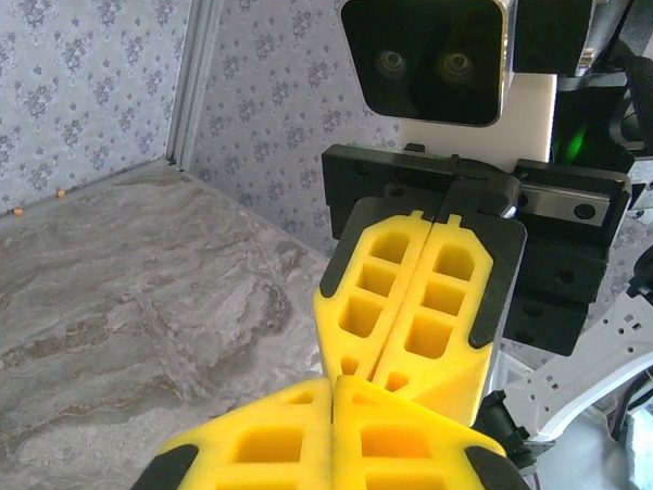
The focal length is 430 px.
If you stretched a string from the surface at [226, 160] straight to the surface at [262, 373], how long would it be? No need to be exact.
Approximately 20 inches

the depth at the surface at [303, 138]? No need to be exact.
Approximately 33 inches

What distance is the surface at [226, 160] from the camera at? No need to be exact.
Approximately 37 inches

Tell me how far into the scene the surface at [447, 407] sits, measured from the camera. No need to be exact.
Approximately 4 inches

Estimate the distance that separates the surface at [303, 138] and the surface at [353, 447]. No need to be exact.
Approximately 32 inches

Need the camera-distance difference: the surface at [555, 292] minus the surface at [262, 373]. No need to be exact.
Approximately -17 inches

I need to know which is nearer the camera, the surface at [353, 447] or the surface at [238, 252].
The surface at [353, 447]

